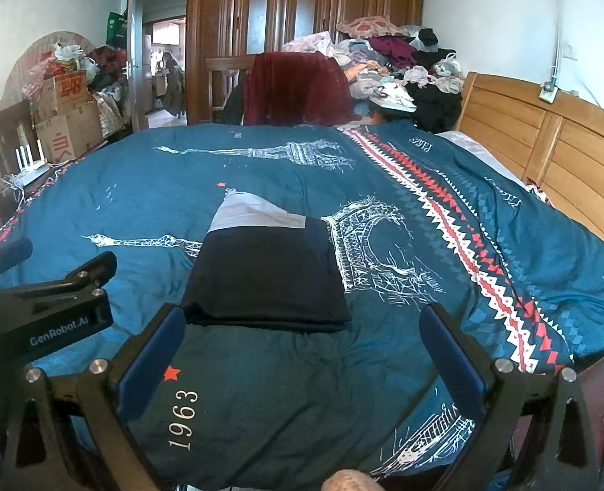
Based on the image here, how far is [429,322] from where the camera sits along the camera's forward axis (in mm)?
102

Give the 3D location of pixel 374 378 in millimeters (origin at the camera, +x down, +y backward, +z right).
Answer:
(180, -328, 97)

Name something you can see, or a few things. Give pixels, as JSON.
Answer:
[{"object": "wooden headboard", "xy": [571, 158]}]

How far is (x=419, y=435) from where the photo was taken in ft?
0.834

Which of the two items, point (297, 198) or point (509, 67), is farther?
point (509, 67)

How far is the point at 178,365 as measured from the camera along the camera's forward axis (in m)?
0.318

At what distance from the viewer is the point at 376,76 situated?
1.475 meters

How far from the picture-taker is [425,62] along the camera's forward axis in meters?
1.341

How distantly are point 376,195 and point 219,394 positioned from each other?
2.050 feet

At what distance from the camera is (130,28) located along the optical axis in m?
1.399

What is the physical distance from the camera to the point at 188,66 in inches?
67.13

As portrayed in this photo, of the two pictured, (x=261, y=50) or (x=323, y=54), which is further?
(x=261, y=50)

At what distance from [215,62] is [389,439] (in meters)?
2.322

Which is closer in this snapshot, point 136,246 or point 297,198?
point 136,246

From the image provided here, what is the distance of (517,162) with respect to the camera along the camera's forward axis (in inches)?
34.05

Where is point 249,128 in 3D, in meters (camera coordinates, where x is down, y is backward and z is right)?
(-0.584, -1.268, -0.262)

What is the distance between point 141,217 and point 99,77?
6.400 feet

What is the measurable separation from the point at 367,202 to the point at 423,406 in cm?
51.9
